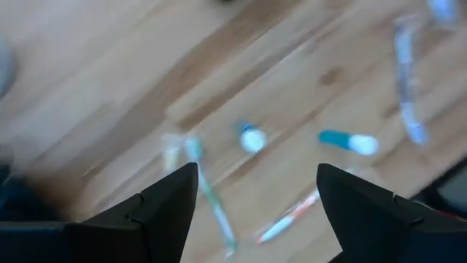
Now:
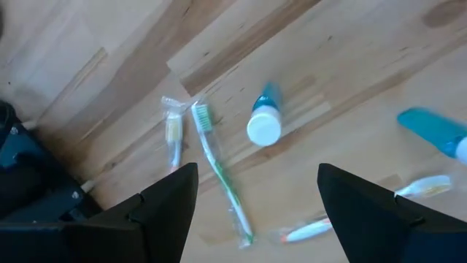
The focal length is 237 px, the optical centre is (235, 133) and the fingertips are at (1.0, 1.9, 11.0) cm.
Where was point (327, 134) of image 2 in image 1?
[279, 153]
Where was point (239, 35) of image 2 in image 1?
[218, 91]
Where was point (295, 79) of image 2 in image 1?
[256, 118]
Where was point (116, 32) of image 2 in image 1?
[123, 89]
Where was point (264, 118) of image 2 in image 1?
[253, 135]
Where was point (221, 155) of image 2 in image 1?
[209, 176]
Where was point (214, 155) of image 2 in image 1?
[204, 177]
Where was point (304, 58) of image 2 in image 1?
[260, 104]
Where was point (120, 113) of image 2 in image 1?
[121, 152]
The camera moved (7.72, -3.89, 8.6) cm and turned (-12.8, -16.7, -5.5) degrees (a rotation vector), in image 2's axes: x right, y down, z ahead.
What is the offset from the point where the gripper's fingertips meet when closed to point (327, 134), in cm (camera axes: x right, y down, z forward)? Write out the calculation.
Match in image 1: (279, 153)
Lens distortion: small
Corrected for the turn = (279, 153) rotated by (12.8, 16.7, 5.5) degrees = (358, 107)
Disparity in x = 358 - 327 = 31 px
Pixels from centre = 358 - 235 = 123 px
Depth = (focal length · move right - pixels from centre · move ahead) / disparity = (237 · 7.72 - 123 · 8.6) / 31 = (1829.64 - 1057.8) / 31 = 771.84 / 31 = 24.9 cm
Right of the camera = (x - centre x) · depth / focal length = (327 - 235) · 24.9 / 237 = 9.7 cm
Down from the camera = (y - centre y) · depth / focal length = (134 - 133) · 24.9 / 237 = 0.1 cm
From the fingertips = (right, down, depth) - fingertips = (9.7, 0.1, 24.9) - (1.0, 1.9, 11.0) = (8.7, -1.8, 13.9) cm
Would closing now pinch that exact spot? no
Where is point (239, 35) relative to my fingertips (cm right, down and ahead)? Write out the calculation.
Match in image 1: (218, 91)
Lens distortion: small
Corrected for the turn = (218, 91) rotated by (12.8, 16.7, 5.5) degrees = (297, 33)
Disparity in x = 297 - 239 = 58 px
Pixels from centre = 297 - 235 = 62 px
Depth = (focal length · move right - pixels from centre · move ahead) / disparity = (237 · 7.72 - 62 · 8.6) / 58 = (1829.64 - 533.2) / 58 = 1296.44 / 58 = 22.4 cm
Right of the camera = (x - centre x) · depth / focal length = (239 - 235) · 22.4 / 237 = 0.4 cm
Down from the camera = (y - centre y) · depth / focal length = (35 - 133) · 22.4 / 237 = -9.3 cm
From the fingertips = (right, down, depth) - fingertips = (0.4, -9.3, 22.4) - (1.0, 1.9, 11.0) = (-0.6, -11.2, 11.4) cm
Would closing now pinch that exact spot? no
